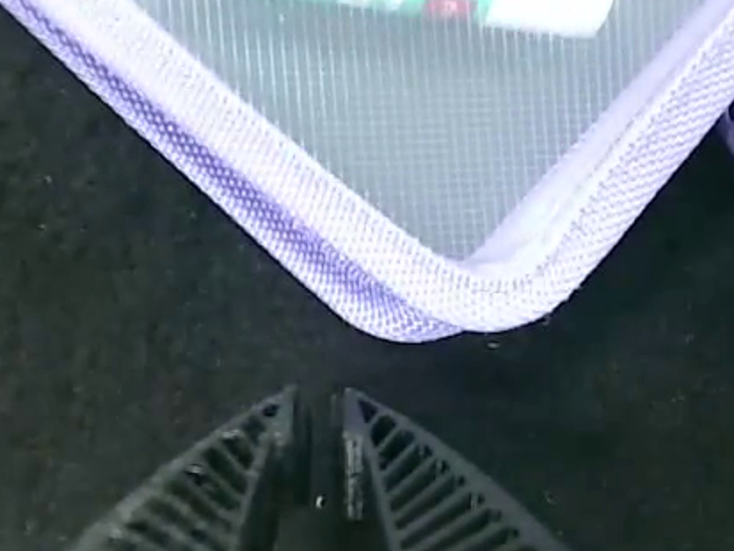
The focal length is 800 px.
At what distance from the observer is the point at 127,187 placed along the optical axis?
0.553ft

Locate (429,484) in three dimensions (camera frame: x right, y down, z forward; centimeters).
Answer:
(0.9, 3.1, 11.8)

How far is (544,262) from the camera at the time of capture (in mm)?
152

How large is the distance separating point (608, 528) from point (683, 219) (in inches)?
2.79

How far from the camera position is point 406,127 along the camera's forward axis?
177 millimetres

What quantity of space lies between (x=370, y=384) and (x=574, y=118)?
7.6 cm

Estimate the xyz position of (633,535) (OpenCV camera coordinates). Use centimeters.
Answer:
(5.7, 5.5, 16.9)

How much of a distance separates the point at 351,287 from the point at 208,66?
57mm

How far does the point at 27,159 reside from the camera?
6.49 inches

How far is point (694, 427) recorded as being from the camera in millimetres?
175

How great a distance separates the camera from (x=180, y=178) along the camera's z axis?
17.1 centimetres

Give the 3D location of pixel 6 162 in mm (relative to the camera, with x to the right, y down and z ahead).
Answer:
(-73, -23, 165)

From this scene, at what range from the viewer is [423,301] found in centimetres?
14.8

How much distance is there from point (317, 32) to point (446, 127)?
35 millimetres

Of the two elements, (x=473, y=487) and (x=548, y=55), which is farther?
(x=548, y=55)

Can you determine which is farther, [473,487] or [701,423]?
[701,423]

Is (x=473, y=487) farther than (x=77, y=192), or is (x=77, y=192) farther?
(x=77, y=192)

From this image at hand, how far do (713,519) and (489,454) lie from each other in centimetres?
5.1

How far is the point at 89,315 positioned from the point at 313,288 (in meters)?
0.046

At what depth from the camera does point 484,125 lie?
180 mm

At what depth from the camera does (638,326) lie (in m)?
0.178
